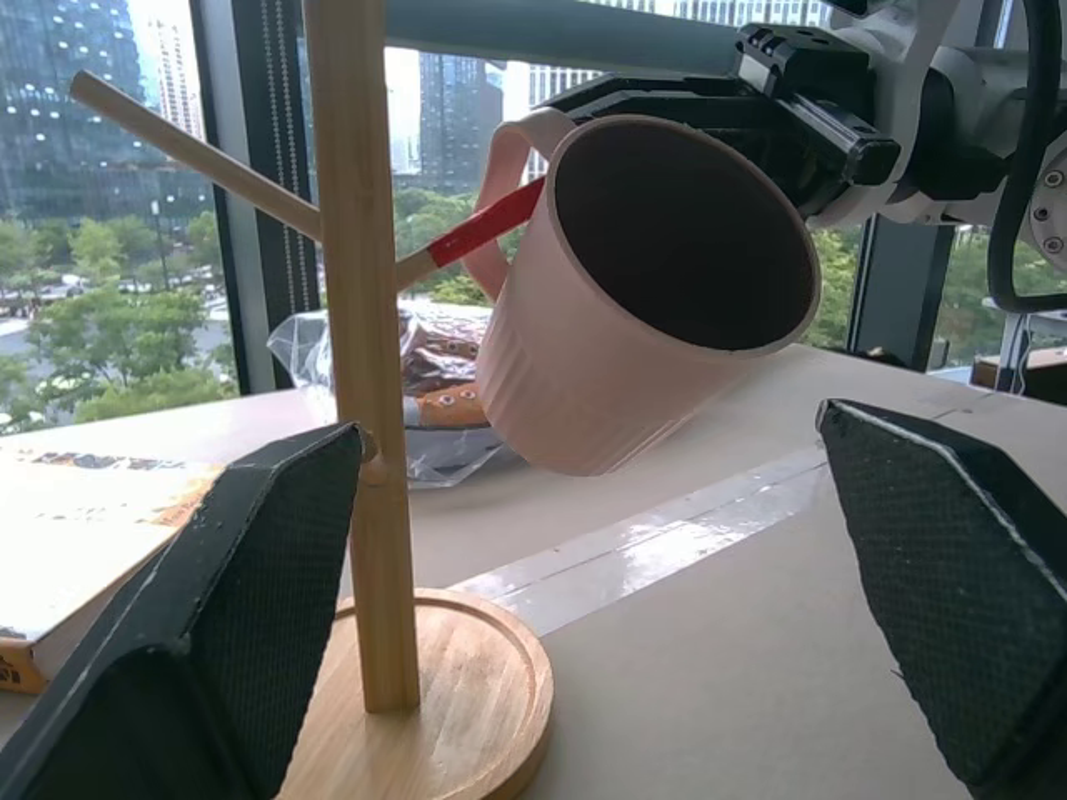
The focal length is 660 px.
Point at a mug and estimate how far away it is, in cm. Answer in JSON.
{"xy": [636, 337], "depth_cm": 14.2}
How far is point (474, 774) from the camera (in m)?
0.22
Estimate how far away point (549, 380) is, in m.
0.17
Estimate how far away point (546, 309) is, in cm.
15.7
